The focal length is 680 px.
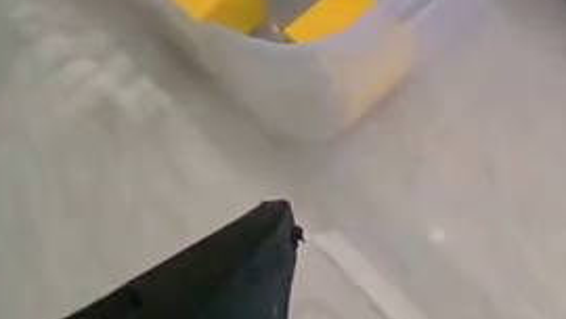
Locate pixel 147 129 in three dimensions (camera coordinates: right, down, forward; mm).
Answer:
(-46, -11, 254)

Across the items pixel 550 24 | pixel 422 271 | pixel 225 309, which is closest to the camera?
pixel 225 309

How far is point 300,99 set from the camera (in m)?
0.224

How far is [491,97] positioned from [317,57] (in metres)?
0.088

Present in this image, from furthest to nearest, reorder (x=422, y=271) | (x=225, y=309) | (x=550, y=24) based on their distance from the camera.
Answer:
(x=550, y=24)
(x=422, y=271)
(x=225, y=309)

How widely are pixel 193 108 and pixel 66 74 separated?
0.049 metres

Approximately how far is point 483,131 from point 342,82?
64mm

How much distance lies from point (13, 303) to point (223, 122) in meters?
0.087

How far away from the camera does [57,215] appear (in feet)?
0.803

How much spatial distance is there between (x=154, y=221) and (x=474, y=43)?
134mm

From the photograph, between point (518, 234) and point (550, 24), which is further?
point (550, 24)

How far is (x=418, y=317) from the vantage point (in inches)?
8.67

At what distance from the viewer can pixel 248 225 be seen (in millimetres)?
98

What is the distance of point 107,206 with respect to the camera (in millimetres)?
244

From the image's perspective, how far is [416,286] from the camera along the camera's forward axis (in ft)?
0.734

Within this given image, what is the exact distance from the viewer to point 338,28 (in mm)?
215

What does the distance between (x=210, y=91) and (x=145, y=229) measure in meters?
0.055

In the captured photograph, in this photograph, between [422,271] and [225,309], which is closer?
[225,309]

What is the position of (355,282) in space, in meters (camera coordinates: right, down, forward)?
(0.025, 0.040, 0.227)

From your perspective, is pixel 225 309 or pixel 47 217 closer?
pixel 225 309

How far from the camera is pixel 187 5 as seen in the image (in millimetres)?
227

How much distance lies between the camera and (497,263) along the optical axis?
224 mm

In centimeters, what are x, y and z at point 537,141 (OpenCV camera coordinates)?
(9.3, -0.6, 23.7)
